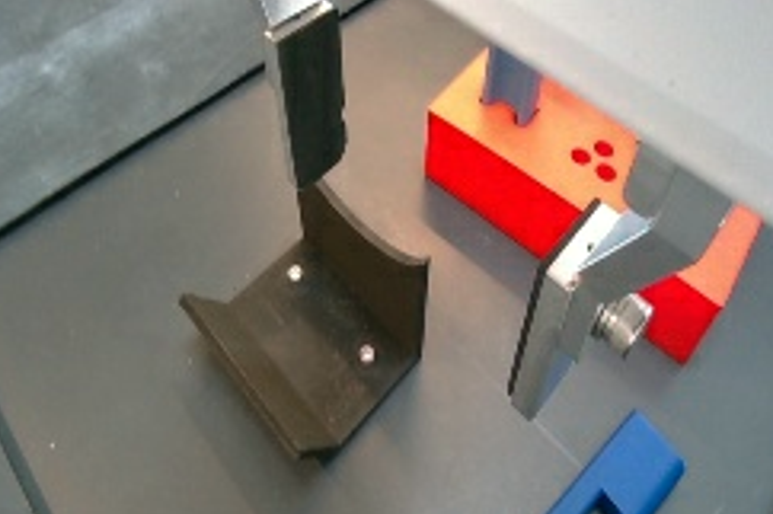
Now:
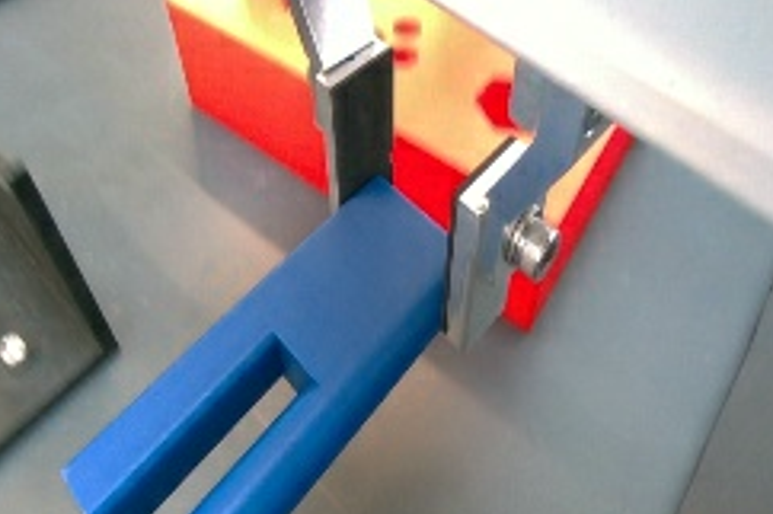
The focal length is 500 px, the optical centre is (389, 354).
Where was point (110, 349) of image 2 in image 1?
[419, 357]
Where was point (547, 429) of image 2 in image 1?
[702, 428]
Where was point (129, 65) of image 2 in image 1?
[370, 139]
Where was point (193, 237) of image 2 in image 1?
[450, 281]
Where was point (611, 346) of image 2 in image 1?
[740, 377]
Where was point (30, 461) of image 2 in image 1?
[384, 424]
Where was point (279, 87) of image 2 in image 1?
[516, 185]
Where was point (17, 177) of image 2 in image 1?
[425, 263]
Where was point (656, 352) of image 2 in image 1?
[771, 383]
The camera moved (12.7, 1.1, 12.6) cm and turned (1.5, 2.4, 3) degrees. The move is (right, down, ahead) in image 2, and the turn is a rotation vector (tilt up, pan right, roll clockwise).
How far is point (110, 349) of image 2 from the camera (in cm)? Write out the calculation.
Match in image 1: (419, 357)
Lens distortion: small
Corrected for the turn = (419, 357) rotated by (-1.5, -2.4, -3) degrees = (398, 369)
Disparity in x = 398 - 110 = 288 px
Pixels from centre = 398 - 389 = 9 px
Depth = (focal length * move right - pixels from centre * move ahead) / disparity = (500 * 12.7 - 9 * 12.6) / 288 = (6350 - 113.4) / 288 = 6236.6 / 288 = 21.7 cm
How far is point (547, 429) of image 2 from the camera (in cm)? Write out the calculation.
Match in image 1: (702, 428)
Lens distortion: small, but non-square pixels can throw off triangulation
Estimated depth ~ 20.4 cm
